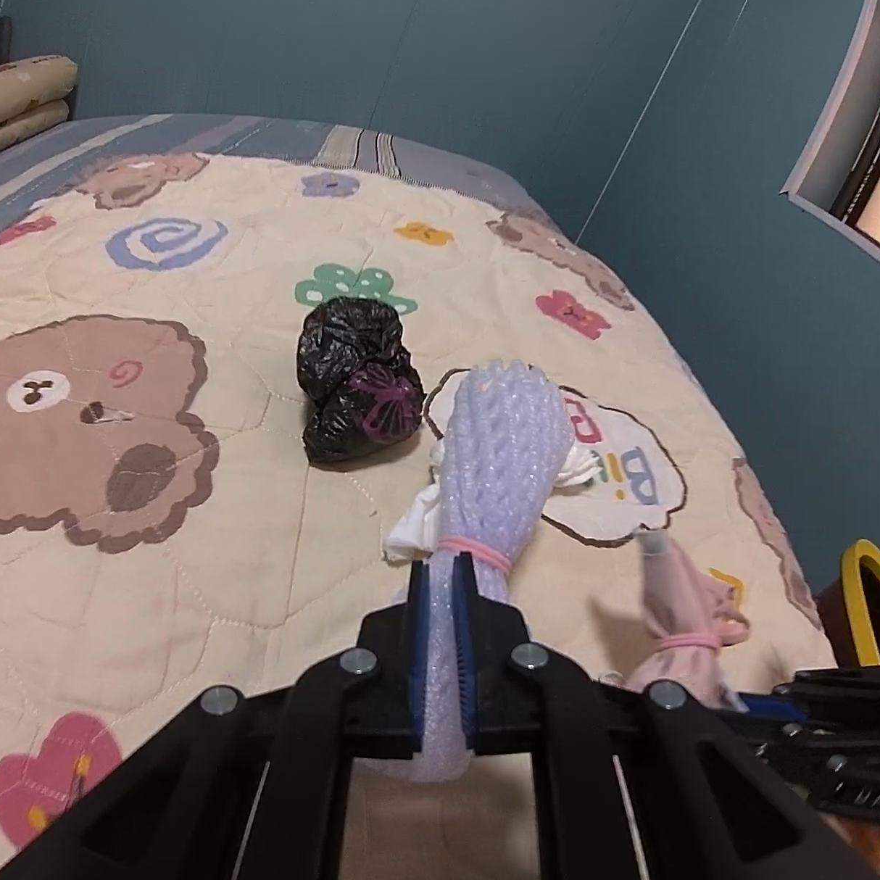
The true width of the black plastic bag is 0.06 meters.
The estimated depth of the black plastic bag from the camera is 0.21 meters.
